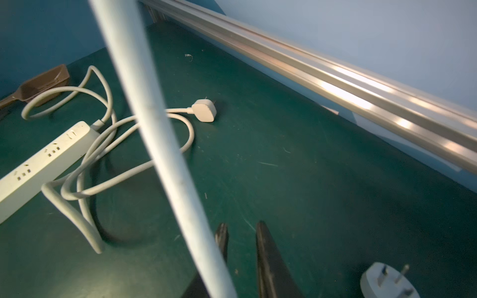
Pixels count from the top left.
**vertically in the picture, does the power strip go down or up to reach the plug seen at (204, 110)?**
up

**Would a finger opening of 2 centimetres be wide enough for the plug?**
no

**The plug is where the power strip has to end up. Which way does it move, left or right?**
right

